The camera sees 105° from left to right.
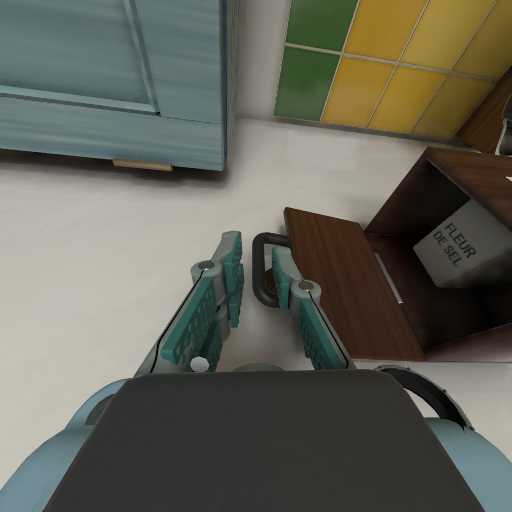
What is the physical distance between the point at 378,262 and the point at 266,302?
0.14 m

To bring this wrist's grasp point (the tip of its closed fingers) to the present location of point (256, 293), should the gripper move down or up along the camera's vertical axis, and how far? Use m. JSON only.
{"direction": "down", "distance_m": 0.021}

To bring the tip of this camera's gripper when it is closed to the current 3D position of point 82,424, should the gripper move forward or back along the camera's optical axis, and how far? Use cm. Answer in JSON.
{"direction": "back", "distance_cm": 9.5}

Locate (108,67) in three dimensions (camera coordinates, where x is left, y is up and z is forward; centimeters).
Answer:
(14.1, 18.1, 18.7)

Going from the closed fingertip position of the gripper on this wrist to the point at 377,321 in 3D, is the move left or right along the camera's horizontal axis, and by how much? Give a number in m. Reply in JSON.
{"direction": "right", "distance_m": 0.098}

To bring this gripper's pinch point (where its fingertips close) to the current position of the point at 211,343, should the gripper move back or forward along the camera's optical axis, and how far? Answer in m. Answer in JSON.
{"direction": "back", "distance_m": 0.047}

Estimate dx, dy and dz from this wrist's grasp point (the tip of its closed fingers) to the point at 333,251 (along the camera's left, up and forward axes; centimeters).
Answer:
(-7.7, 1.4, 6.5)

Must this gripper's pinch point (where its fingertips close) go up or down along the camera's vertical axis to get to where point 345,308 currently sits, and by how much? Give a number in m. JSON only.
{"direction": "down", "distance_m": 0.033}

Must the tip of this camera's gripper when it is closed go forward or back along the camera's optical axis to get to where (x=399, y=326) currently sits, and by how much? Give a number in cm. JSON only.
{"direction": "forward", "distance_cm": 2.9}

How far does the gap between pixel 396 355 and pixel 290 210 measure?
0.16m

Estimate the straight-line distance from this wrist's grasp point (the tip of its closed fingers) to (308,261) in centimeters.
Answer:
6.7

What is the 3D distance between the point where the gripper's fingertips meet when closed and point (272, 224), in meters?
0.14

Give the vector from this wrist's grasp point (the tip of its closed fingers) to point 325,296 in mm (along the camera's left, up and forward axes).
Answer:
(-56, -24, 28)

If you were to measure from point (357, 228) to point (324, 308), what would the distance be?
13.0cm

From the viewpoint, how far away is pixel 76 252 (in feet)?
0.66

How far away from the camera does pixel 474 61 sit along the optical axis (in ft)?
1.37

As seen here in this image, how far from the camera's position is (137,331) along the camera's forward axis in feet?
0.53

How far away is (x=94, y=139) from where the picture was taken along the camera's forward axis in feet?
0.75

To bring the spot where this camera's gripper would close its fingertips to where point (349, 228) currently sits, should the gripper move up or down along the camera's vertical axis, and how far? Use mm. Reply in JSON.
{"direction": "up", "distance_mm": 42}

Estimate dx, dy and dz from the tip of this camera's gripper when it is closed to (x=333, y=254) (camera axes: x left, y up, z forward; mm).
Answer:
(-76, 11, 62)
